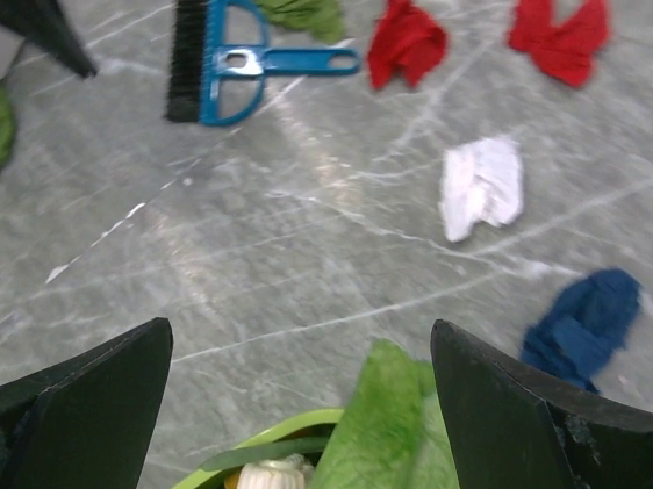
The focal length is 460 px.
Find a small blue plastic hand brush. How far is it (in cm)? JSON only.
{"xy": [225, 64], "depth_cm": 37.4}
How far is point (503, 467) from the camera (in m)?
0.094
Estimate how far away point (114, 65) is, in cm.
38.7
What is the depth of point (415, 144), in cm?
35.5
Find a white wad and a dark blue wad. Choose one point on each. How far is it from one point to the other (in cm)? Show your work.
White wad: pixel (481, 186), depth ~ 33.7 cm
Dark blue wad: pixel (583, 325), depth ~ 31.9 cm
Difference in the image plane ~ 12.1 cm
Depth difference = 33.7 - 31.9 = 1.8 cm
Straight-line distance = sqrt(difference in the image plane**2 + depth difference**2) = sqrt(12.1**2 + 1.8**2) = 12.2 cm
